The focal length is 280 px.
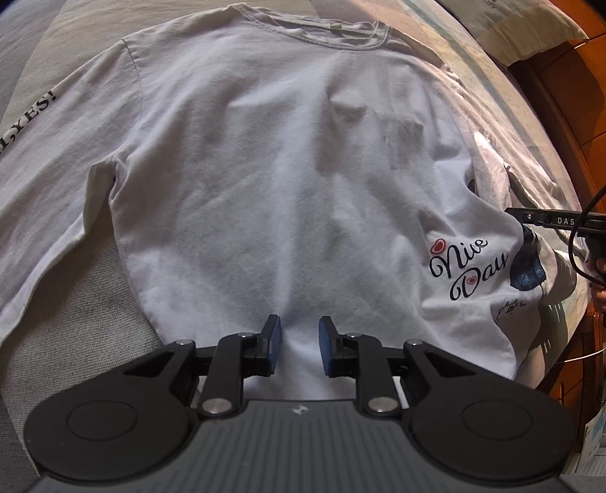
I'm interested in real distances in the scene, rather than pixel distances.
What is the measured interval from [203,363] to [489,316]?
0.665 ft

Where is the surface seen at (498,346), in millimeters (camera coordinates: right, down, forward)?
(157, 71, 176)

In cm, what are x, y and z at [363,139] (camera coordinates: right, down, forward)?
(5.2, -9.6, 21.6)

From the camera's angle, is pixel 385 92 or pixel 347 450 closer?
pixel 347 450

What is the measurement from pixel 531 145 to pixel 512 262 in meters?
0.416

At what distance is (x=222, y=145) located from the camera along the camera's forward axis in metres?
0.177

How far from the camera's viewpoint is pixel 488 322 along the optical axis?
0.180 metres

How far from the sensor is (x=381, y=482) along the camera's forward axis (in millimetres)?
38

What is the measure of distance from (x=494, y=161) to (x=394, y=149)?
0.178 metres

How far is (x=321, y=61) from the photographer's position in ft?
0.762

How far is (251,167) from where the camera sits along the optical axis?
0.589 ft

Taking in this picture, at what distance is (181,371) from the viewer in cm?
7.5

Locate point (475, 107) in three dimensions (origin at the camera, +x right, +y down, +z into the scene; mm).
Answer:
(268, -227, 326)

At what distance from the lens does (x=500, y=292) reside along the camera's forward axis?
0.649ft

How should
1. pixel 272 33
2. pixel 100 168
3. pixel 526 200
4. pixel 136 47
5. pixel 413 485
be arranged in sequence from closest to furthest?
pixel 413 485
pixel 100 168
pixel 136 47
pixel 272 33
pixel 526 200

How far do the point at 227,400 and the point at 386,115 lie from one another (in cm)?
26.1

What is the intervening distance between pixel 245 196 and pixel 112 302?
104 mm

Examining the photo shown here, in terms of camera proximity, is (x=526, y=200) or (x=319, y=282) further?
(x=526, y=200)

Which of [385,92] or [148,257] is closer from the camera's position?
[148,257]

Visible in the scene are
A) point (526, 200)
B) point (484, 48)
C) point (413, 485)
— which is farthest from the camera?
point (484, 48)

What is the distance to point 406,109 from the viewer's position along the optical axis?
251 mm

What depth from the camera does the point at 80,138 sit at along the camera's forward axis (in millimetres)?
141

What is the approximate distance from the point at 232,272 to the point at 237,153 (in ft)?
0.267
